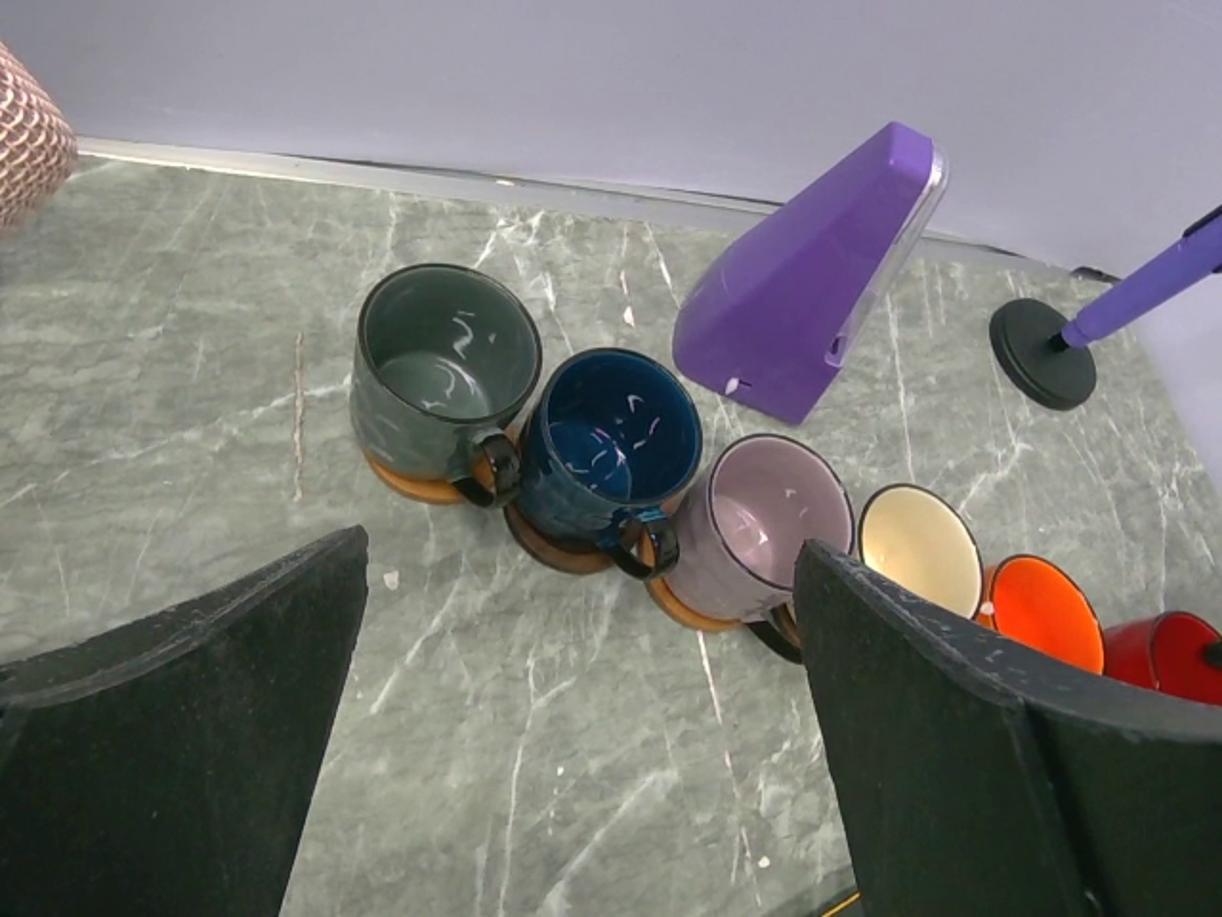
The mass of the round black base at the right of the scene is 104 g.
How broad is the dark green-grey cup at [443, 362] in mm?
87 mm
For the log: distance between the brown coasters at [407, 486] and the navy cup at [615, 444] in mm?
123 mm
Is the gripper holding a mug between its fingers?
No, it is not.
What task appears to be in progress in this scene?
Arranging mugs in a row
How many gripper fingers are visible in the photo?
There are two gripper fingers visible.
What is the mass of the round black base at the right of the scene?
The mass of the round black base is 104 g.
